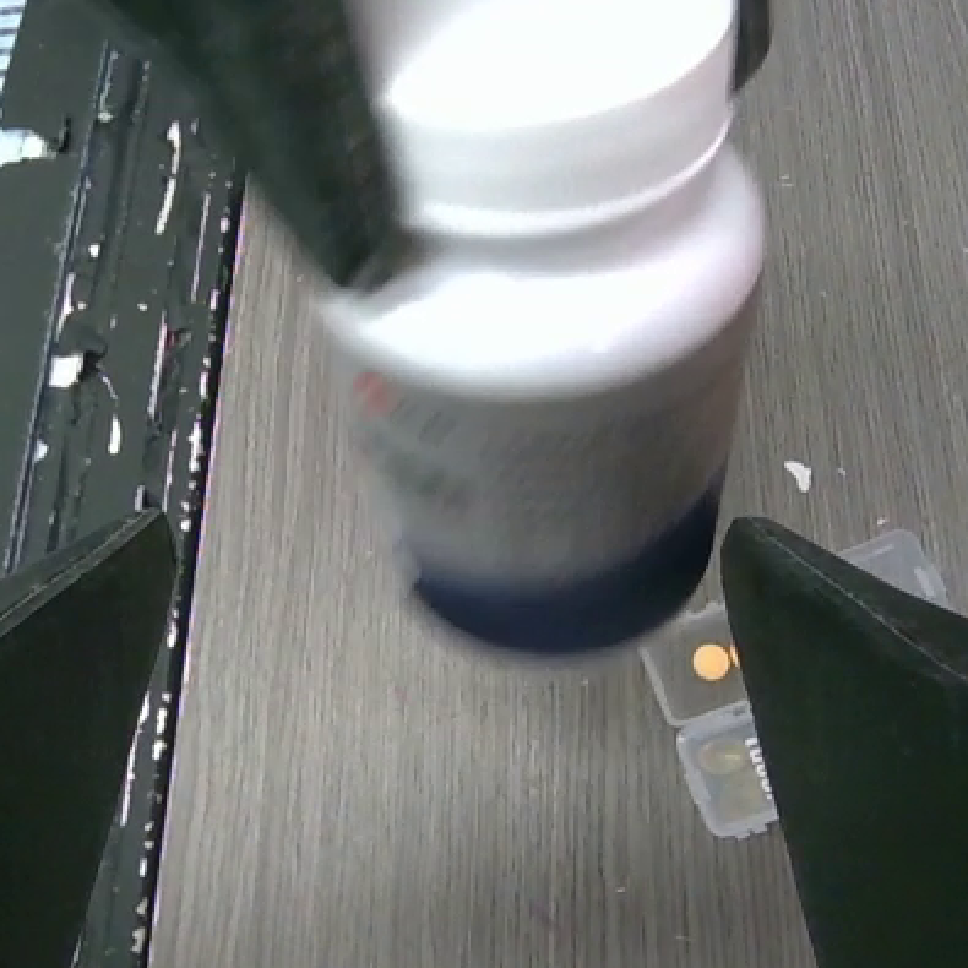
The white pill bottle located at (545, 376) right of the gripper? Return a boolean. true
